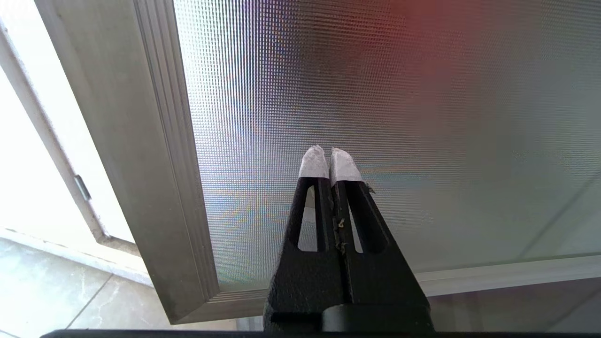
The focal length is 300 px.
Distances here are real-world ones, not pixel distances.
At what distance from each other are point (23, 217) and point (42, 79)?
2.336 ft

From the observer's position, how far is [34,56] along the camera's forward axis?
693 millimetres

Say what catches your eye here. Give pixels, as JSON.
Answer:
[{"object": "door", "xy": [399, 94]}]

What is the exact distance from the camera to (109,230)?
108.7cm

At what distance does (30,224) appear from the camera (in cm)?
115.9

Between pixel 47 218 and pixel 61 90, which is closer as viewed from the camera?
pixel 61 90

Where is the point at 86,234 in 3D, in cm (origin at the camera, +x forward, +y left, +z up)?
(109.2, 78.1, -23.8)

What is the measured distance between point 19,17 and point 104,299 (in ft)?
3.111

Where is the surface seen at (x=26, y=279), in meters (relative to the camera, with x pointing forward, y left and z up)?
(1.151, 1.052, -0.420)

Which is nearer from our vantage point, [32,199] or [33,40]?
[33,40]

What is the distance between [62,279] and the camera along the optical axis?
3.814 ft

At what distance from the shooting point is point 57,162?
2.898 feet

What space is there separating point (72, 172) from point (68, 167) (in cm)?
1.9

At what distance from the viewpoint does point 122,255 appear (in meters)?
1.109

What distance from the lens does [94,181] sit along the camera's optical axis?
0.928 metres

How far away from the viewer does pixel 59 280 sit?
3.801ft

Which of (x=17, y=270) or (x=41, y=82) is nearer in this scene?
(x=41, y=82)

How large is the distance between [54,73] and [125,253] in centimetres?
66.2
